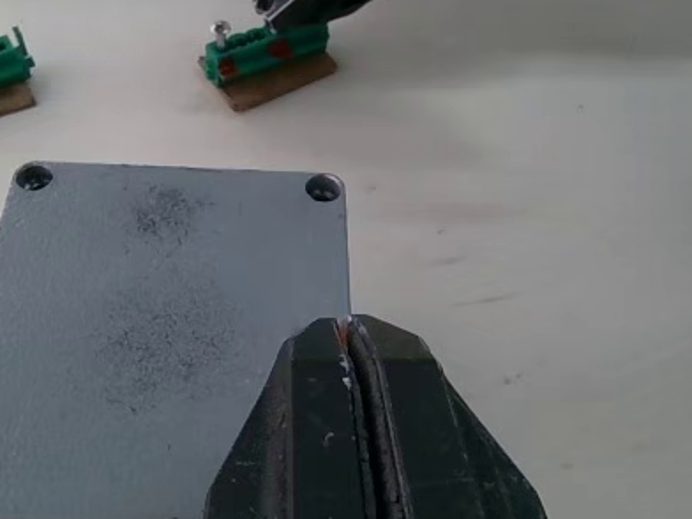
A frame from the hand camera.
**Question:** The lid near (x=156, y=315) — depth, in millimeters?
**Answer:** About 124 millimeters

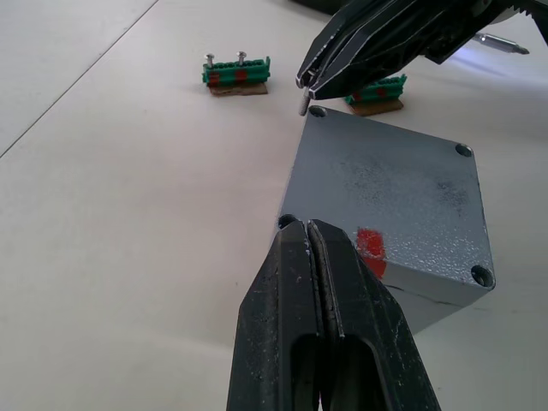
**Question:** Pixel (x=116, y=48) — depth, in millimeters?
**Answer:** About 283 millimeters

